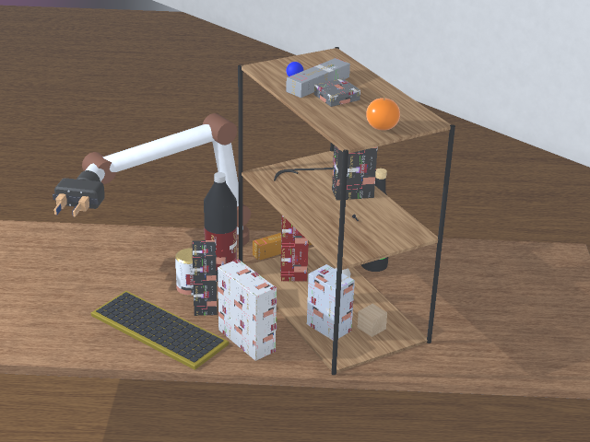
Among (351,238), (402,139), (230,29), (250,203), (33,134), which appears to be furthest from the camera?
(230,29)

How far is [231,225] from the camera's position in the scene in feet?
9.46

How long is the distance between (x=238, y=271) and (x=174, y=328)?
0.24m

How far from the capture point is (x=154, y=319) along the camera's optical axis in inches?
109.30

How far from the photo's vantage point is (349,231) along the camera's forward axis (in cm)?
261.1

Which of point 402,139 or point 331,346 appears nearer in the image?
point 402,139

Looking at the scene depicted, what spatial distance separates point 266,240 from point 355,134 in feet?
2.45

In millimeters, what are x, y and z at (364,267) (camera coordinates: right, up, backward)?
(196, -131, -3032)

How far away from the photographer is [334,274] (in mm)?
2706

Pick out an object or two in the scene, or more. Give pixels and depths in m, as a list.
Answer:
- bottle [221,220]: 2.860 m

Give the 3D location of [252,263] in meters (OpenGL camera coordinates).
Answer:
(-0.120, -0.120, -3.028)

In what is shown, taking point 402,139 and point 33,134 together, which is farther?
point 33,134

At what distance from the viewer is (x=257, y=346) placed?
2650mm

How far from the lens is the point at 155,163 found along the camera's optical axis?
17.742 ft

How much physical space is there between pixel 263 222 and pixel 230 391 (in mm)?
1198

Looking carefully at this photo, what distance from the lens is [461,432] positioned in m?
3.76

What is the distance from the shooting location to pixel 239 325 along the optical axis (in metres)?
2.68

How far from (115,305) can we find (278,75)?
0.74m
